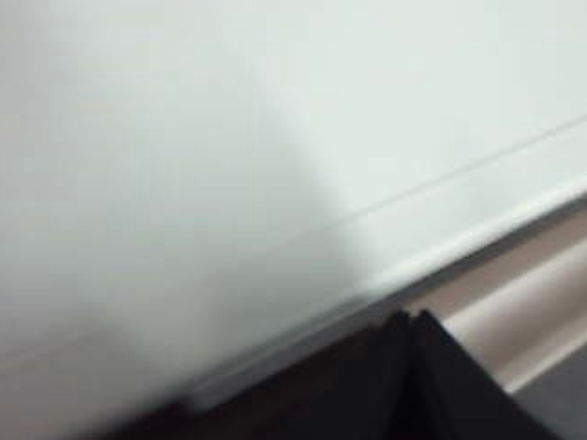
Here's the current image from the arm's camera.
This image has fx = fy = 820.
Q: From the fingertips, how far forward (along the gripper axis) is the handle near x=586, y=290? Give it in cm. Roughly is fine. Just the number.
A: 4
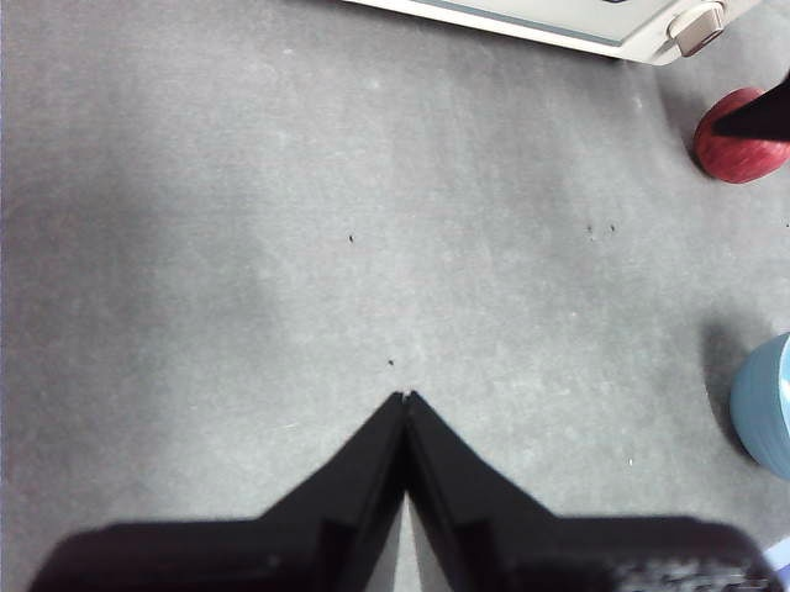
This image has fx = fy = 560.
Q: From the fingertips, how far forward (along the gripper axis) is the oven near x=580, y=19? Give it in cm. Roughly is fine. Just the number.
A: 31
